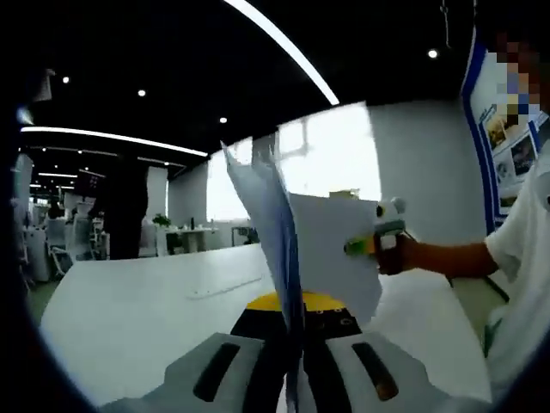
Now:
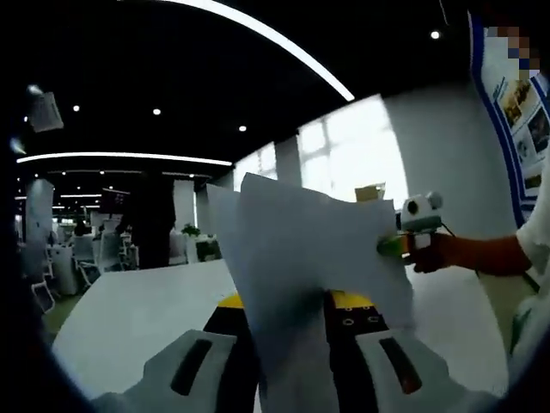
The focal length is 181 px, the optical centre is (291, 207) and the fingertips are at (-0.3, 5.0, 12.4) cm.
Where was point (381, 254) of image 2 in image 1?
[347, 253]
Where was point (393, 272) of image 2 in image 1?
[361, 272]
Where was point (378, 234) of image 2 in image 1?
[352, 234]
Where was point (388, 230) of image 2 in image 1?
[368, 232]
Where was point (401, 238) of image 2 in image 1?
[368, 239]
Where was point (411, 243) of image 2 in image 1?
[377, 244]
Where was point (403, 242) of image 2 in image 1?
[370, 242]
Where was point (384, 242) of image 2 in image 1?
[352, 242]
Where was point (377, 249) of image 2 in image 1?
[344, 249]
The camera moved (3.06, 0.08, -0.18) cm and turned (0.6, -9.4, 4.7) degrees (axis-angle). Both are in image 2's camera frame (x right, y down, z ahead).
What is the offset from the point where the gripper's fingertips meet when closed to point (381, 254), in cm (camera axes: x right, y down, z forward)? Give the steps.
Match in image 1: (347, 253)
Lens distortion: too large to triangulate
Depth by eye ≈ 23.4 cm
Right of the camera ≈ 13.0 cm
Down from the camera ≈ 6.8 cm
From the fingertips = (right, down, depth) - fingertips = (13.0, 6.8, 23.4) - (-0.3, 5.0, 12.4) = (13.3, 1.8, 11.0) cm
Would the fingertips close on that exact spot? no
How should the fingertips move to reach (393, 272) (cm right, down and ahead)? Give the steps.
Match in image 1: (361, 272)
Lens distortion: too large to triangulate
Depth by eye ≈ 23.9 cm
Right of the camera ≈ 15.9 cm
Down from the camera ≈ 10.2 cm
From the fingertips = (right, down, depth) - fingertips = (15.9, 10.2, 23.9) - (-0.3, 5.0, 12.4) = (16.2, 5.2, 11.5) cm
Would the fingertips close on that exact spot? no
